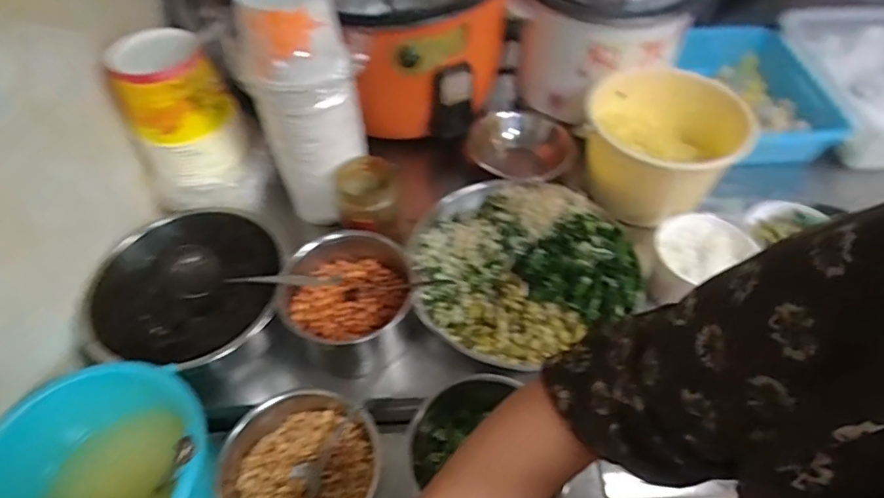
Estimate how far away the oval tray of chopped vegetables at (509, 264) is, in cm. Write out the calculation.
Endpoints: (412, 274), (641, 274)
Physical size ≈ 30.2 cm
Size in the image = 641 − 412 = 229 px
Focal length ≈ 520 px
Distance = focal length × physical size / size in the image = 520 × 30.2 / 229 = 68.6 cm
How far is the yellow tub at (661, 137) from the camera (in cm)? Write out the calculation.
Endpoints: (585, 138), (758, 138)
Physical size ≈ 25.5 cm
Size in the image = 758 − 585 = 173 px
Distance = focal length × physical size / size in the image = 520 × 25.5 / 173 = 76.6 cm
